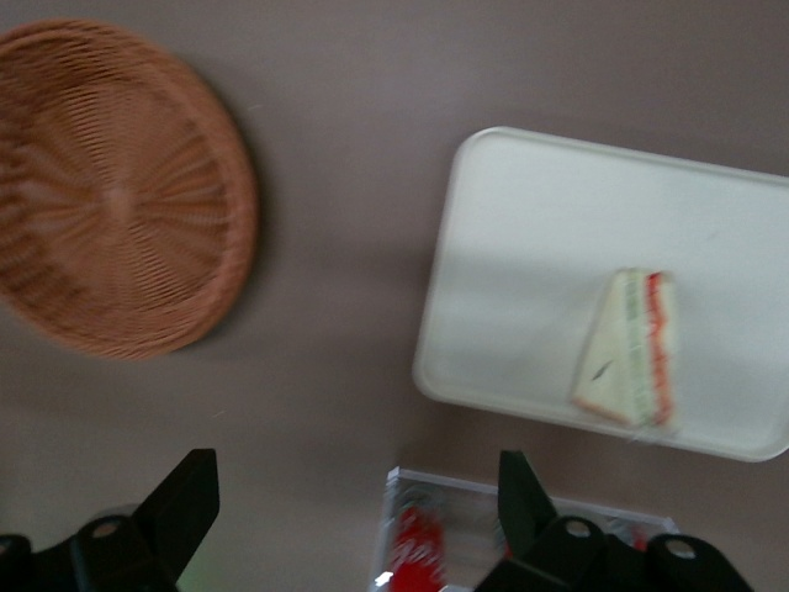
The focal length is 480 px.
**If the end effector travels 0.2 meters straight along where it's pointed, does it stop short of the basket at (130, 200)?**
Yes

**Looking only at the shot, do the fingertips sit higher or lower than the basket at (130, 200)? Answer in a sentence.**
The fingertips are lower in the shot.

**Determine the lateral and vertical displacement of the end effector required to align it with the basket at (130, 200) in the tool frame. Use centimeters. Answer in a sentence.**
In the tool frame, pointing the fingers straight at the basket at (130, 200) calls for a shift of 24.6 centimeters left and 10.0 centimeters up.

